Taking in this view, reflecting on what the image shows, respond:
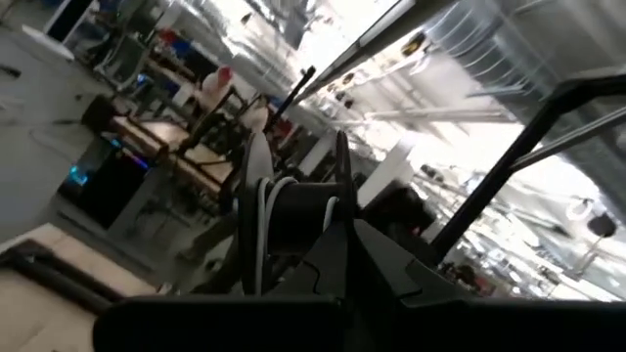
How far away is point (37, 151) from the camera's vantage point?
2.573 metres

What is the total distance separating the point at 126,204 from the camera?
2278 mm

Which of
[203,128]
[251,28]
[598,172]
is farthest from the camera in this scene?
[251,28]

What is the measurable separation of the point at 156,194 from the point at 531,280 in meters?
5.326

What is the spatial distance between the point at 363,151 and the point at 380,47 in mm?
3082

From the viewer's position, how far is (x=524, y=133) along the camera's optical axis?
2.441 feet

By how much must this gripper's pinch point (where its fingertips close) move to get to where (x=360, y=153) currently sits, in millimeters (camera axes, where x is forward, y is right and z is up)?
(5597, 804, 479)

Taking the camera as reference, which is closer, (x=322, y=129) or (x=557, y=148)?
(x=557, y=148)

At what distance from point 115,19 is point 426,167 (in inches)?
208.10

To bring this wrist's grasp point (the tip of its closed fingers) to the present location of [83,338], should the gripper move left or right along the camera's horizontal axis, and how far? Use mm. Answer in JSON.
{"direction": "left", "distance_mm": 460}

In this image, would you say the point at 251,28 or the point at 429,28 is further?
the point at 251,28

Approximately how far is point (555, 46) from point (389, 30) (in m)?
1.405

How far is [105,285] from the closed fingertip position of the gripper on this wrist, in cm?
83.6

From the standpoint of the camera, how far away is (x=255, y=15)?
530.5 centimetres

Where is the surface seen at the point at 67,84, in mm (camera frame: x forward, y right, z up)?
(4290, -3380, 1287)

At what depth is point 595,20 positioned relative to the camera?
1.980 metres

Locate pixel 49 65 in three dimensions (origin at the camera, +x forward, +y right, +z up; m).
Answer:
(4.364, -3.695, 1.581)

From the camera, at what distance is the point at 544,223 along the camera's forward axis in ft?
14.828

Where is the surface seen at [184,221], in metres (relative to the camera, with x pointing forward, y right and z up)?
(3.265, -1.349, -0.442)

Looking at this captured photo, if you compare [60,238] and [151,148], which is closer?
[60,238]

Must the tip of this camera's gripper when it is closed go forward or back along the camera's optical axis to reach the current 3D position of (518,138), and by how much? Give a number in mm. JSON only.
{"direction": "forward", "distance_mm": 637}

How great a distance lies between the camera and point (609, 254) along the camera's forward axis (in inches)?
149.59

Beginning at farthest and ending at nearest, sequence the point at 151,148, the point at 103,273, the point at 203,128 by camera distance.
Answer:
the point at 203,128, the point at 151,148, the point at 103,273

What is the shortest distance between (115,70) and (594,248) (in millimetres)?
6844

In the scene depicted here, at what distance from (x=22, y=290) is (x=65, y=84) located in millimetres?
4839

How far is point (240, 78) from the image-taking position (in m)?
5.353

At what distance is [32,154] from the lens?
249.3cm
